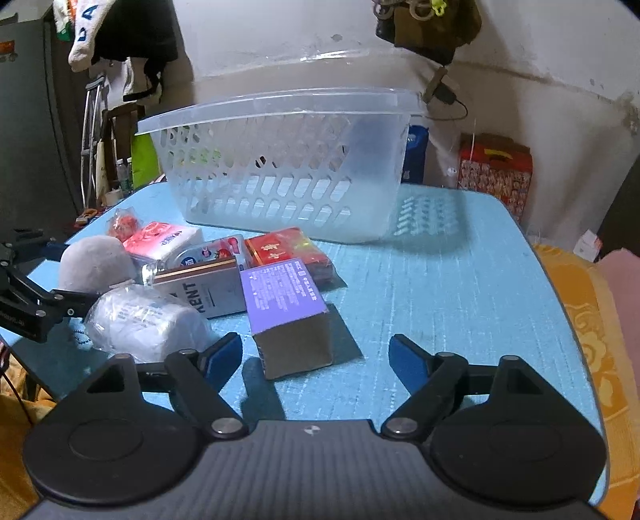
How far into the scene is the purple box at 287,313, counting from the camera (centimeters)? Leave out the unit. 14.1
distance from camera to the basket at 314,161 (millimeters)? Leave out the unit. 215
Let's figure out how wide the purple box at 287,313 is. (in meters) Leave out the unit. 0.037
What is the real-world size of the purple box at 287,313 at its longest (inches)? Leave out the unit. 2.5
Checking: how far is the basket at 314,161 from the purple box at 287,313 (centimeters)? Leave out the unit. 12.7
